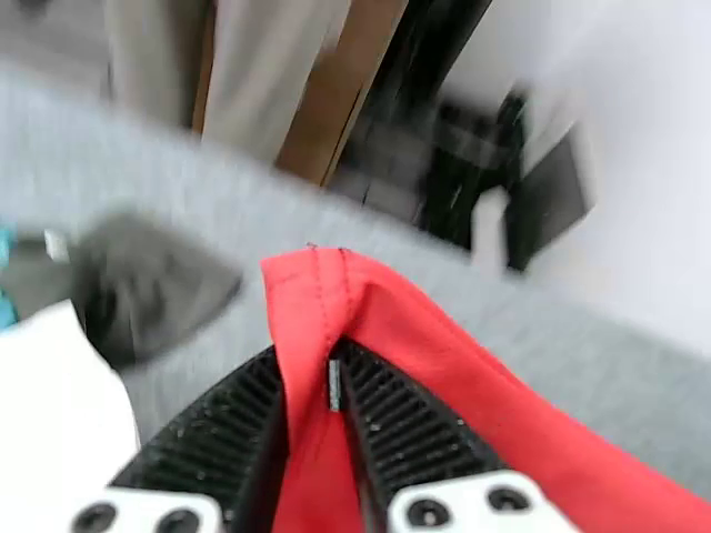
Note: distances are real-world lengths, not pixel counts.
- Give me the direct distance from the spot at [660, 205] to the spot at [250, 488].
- 94.5 centimetres
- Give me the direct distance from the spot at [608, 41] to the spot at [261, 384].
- 120.5 centimetres
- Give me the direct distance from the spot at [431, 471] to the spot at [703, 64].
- 98.8 centimetres
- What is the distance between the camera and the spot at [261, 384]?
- 10.5 centimetres
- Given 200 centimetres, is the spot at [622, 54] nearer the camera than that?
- Yes
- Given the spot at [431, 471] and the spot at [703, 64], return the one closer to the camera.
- The spot at [431, 471]
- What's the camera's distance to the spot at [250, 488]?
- 7.8 centimetres
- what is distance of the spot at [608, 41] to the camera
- 105.3 centimetres
